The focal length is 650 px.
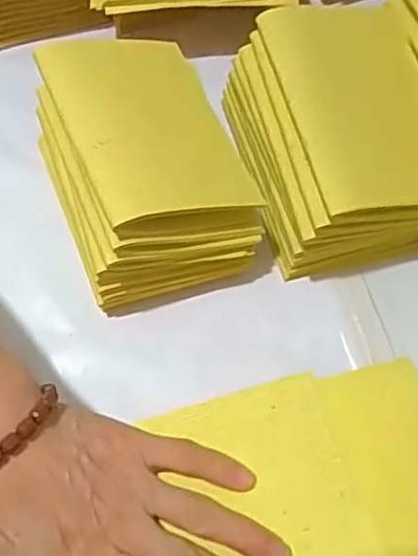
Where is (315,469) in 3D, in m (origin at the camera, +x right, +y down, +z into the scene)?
(0.050, 0.094, 0.326)

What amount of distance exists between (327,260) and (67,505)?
28.9 cm

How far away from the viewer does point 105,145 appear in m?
0.40

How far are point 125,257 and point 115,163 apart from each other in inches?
2.31

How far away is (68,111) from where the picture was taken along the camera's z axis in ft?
1.36

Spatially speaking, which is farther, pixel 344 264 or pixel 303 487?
pixel 344 264

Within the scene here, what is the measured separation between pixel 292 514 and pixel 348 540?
0.03 metres

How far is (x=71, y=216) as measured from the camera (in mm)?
436

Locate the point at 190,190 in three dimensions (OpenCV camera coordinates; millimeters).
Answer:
(-13, -53, 399)

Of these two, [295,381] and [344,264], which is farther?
[344,264]

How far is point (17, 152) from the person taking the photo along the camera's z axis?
0.52 meters

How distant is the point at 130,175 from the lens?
39.7 centimetres

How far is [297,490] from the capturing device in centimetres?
32.1

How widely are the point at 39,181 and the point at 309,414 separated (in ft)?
0.98

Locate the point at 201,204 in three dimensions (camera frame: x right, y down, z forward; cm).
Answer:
(-0.6, -4.4, 39.9)

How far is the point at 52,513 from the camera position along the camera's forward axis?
274 mm

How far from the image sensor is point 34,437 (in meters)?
0.28

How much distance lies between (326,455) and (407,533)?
0.05 metres

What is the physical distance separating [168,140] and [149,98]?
38 millimetres

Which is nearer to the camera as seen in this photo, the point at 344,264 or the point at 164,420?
the point at 164,420

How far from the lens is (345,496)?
0.32 metres
